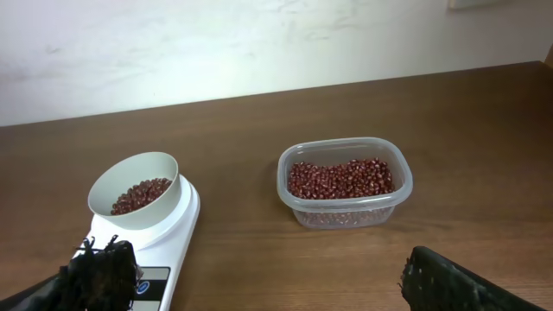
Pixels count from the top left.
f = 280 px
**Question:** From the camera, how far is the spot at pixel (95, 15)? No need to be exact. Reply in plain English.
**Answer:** The spot at pixel (95, 15) sits 59 centimetres from the camera.

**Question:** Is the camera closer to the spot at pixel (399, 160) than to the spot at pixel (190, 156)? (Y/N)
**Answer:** Y

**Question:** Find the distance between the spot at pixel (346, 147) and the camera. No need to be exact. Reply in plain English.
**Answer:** The estimated depth of the spot at pixel (346, 147) from the camera is 40 centimetres.

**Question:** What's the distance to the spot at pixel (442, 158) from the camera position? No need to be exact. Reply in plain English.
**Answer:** The image puts the spot at pixel (442, 158) at a depth of 44 centimetres.

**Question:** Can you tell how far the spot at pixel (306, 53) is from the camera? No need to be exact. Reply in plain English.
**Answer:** From the lens, the spot at pixel (306, 53) is about 63 centimetres away.

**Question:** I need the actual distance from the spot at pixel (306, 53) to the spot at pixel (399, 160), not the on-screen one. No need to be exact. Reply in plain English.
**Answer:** The straight-line distance between the spot at pixel (306, 53) and the spot at pixel (399, 160) is 38 centimetres.

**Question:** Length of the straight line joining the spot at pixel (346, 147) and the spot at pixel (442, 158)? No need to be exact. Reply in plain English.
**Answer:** The vector from the spot at pixel (346, 147) to the spot at pixel (442, 158) has a length of 18 centimetres.

